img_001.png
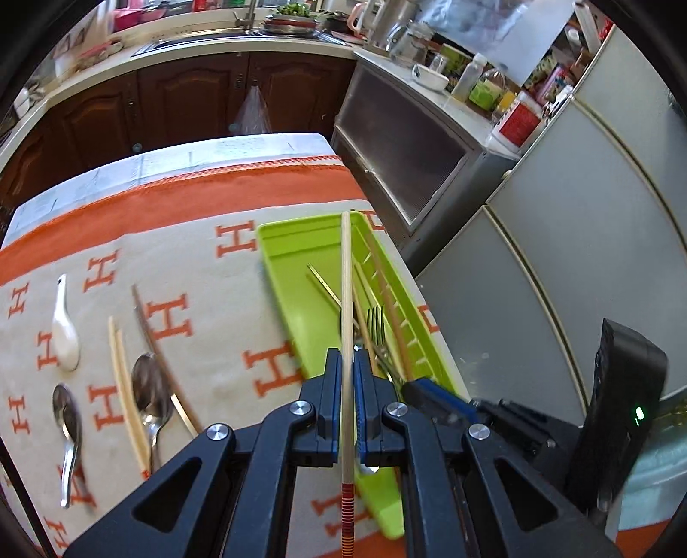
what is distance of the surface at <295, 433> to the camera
~7 centimeters
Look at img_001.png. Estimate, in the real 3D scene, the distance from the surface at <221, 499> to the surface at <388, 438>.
~5 centimeters
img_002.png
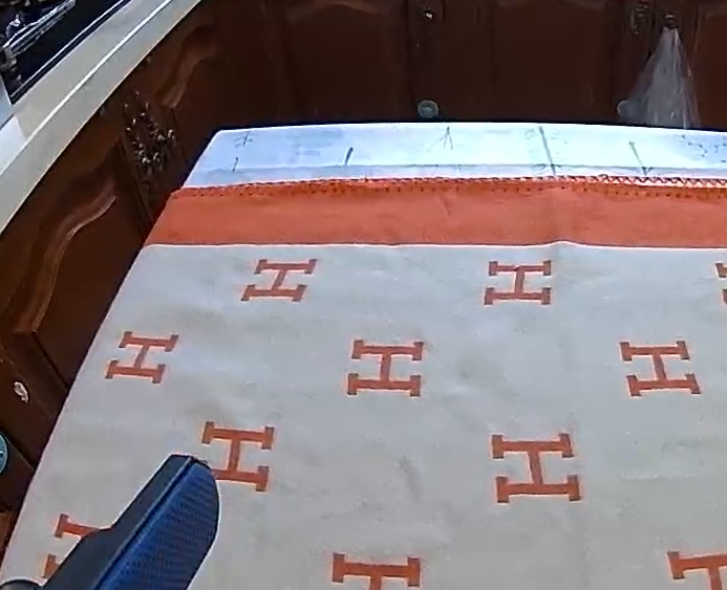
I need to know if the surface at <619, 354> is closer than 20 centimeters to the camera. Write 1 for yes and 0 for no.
0
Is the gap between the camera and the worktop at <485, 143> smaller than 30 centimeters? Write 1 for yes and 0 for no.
0
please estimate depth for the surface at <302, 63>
~109 centimeters
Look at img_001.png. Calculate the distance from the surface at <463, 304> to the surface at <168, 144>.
~107 centimeters
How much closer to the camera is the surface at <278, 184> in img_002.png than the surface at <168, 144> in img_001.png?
10 centimeters
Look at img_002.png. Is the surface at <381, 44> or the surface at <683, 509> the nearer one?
the surface at <683, 509>
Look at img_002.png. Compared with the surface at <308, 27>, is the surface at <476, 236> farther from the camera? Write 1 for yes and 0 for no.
0
